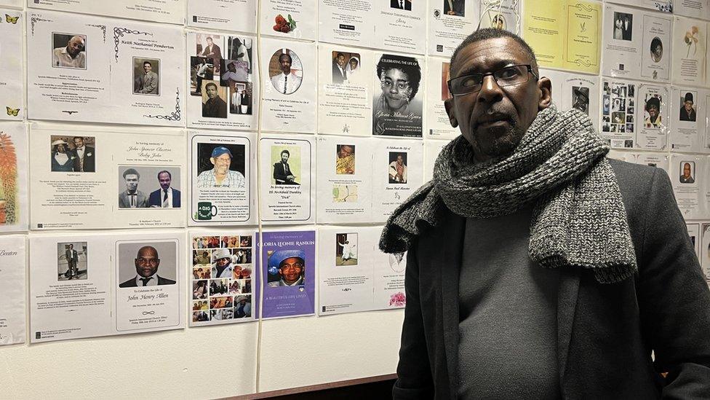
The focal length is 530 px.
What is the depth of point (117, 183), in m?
1.27
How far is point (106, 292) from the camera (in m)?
1.27
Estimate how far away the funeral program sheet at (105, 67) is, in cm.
126.0
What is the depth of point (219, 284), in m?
1.38
